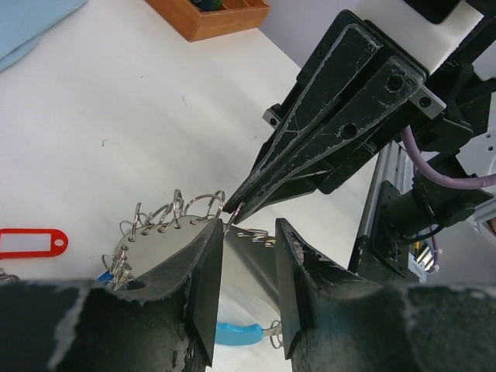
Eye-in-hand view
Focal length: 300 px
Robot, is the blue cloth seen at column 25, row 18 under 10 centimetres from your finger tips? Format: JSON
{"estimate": false}
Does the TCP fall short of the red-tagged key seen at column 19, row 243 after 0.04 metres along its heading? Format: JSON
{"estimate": false}
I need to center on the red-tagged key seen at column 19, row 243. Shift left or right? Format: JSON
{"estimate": "left"}
